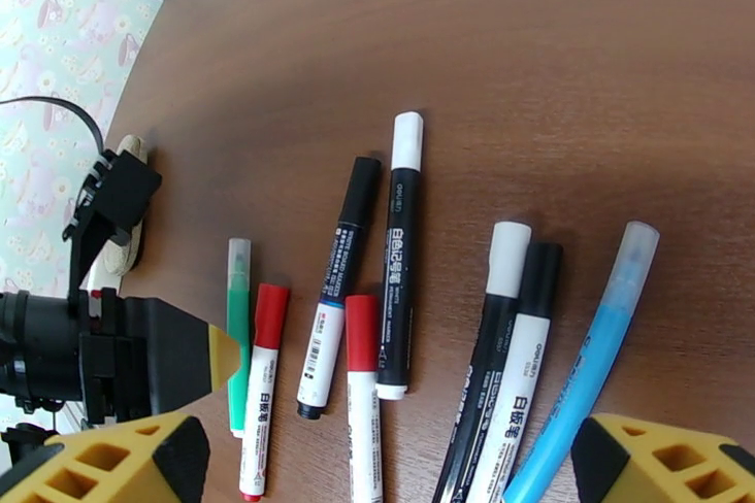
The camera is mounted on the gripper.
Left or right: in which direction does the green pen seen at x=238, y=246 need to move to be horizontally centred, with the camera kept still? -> right
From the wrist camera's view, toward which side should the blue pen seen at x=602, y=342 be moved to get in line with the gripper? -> left
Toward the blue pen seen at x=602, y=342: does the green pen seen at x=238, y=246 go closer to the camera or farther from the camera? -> closer
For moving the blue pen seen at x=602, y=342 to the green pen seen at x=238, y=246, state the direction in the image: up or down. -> up
